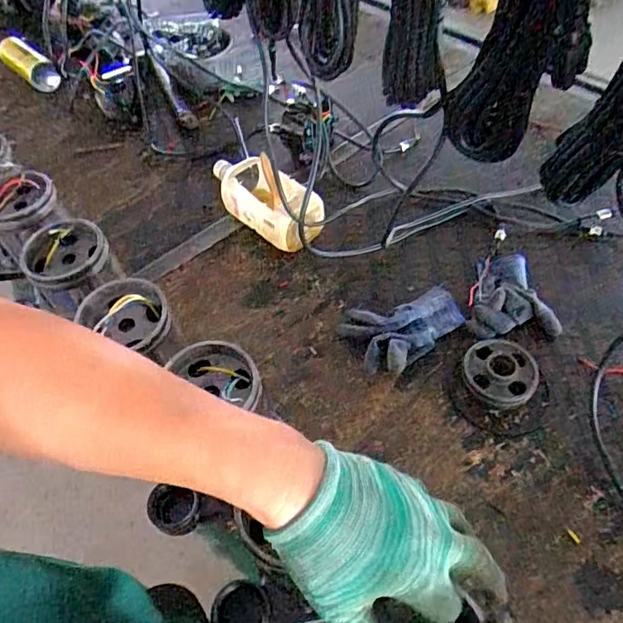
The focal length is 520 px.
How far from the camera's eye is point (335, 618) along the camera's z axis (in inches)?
12.17

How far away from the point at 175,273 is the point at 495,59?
54.3 centimetres

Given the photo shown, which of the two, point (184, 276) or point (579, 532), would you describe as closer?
point (579, 532)

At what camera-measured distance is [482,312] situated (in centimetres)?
71.5

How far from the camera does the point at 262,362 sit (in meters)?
0.703

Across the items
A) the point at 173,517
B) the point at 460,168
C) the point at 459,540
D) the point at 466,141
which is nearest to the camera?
the point at 459,540

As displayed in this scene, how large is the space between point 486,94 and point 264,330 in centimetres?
41.9

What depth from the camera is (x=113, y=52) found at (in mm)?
1107

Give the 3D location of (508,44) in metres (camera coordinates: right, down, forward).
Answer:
(0.153, -0.207, 0.403)

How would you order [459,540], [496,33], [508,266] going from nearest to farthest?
[459,540] < [496,33] < [508,266]

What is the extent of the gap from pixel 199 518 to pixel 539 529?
0.362 metres

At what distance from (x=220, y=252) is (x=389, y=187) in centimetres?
29.8

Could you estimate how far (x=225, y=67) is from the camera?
1111mm

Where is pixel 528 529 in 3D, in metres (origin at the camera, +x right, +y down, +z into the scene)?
(0.232, 0.233, 0.555)

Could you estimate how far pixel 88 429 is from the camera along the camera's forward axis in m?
0.307

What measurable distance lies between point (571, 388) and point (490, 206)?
0.326 meters

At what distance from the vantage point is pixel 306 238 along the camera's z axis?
0.794 metres

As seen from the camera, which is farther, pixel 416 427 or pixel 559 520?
pixel 416 427

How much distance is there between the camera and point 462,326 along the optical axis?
708mm

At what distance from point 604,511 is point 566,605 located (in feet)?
0.364

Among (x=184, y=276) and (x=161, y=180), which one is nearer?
(x=184, y=276)

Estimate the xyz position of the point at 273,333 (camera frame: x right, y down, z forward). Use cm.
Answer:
(-5.4, 3.0, 73.1)

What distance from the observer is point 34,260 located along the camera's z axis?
0.584 metres
